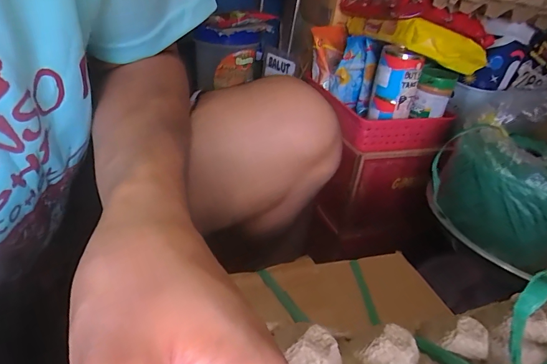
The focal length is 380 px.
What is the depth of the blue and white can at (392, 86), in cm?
68.0
